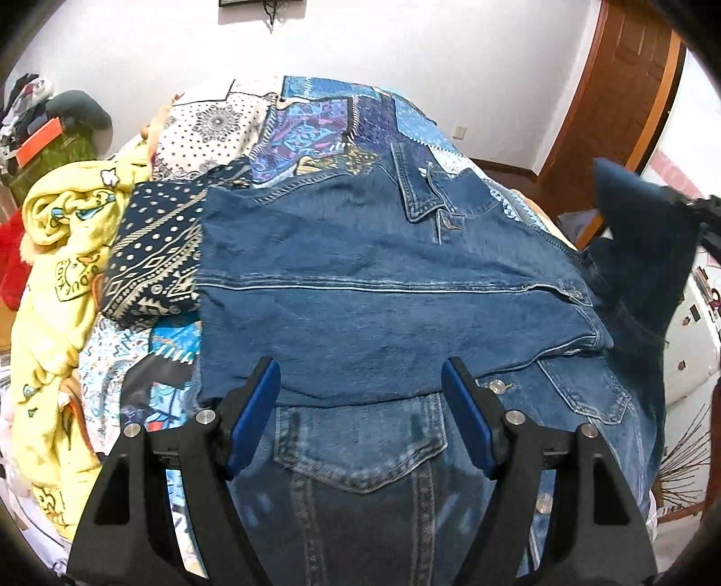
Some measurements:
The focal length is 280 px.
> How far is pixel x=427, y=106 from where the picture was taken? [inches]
Pixel x=427, y=106 has a depth from the camera of 53.0 inches.
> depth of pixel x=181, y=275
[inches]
Pixel x=181, y=275 appears at a camera distance of 9.5 inches.
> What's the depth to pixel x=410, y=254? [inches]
The distance between the lens and pixel x=410, y=254 is 11.0 inches.
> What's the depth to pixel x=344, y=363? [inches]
The distance from the camera to pixel x=344, y=363 is 7.7 inches.
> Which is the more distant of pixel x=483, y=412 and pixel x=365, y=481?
Checking pixel x=483, y=412 against pixel x=365, y=481, the farther from the camera turns out to be pixel x=365, y=481.
